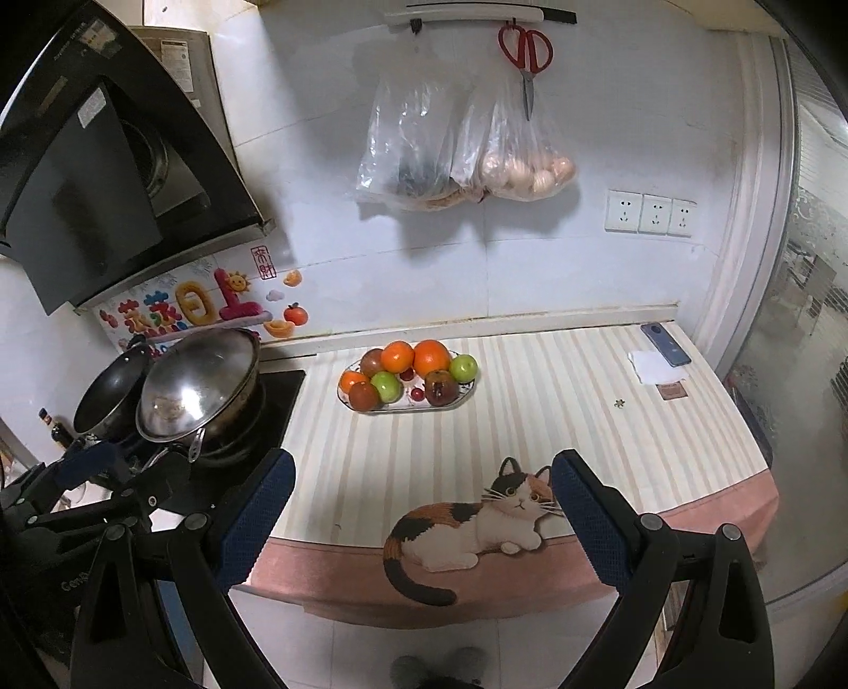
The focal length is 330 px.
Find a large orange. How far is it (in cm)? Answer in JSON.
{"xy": [431, 355], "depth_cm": 62.2}
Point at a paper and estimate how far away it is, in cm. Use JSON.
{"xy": [652, 367], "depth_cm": 59.8}
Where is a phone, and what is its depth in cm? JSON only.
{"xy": [667, 345], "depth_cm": 63.3}
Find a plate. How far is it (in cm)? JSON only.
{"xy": [404, 405], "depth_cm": 62.1}
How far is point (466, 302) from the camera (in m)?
0.711
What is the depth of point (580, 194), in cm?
52.6
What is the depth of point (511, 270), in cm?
65.4
